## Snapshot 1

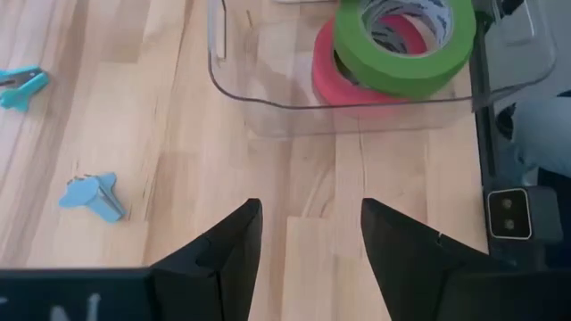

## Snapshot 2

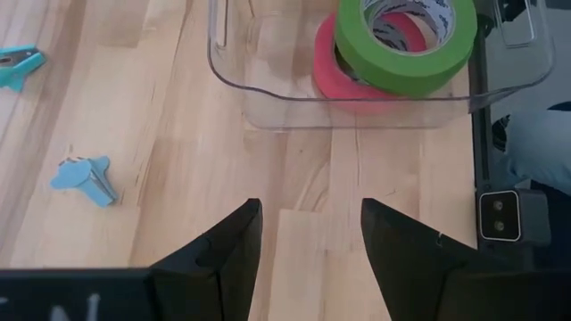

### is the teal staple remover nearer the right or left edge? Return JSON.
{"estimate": "left"}

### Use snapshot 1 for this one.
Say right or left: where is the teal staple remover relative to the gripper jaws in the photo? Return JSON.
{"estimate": "left"}

